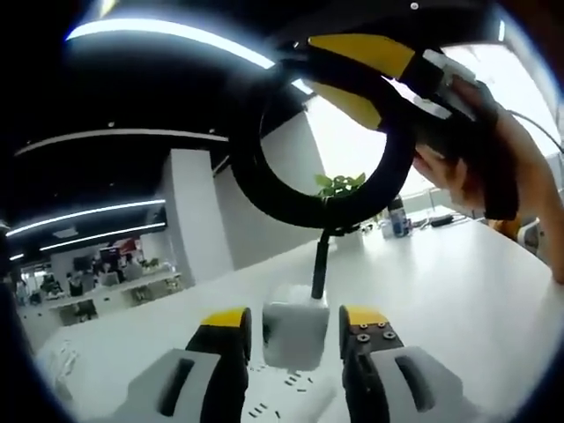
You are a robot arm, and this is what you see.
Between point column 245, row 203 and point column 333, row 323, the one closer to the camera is point column 333, row 323.
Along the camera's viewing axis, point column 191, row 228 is 9.0 feet out.
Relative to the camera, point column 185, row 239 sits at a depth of 8.6 feet.
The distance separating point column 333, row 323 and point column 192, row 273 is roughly 9.6 feet.
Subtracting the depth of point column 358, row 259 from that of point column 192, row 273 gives 6.6 feet.
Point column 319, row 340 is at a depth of 0.3 feet.
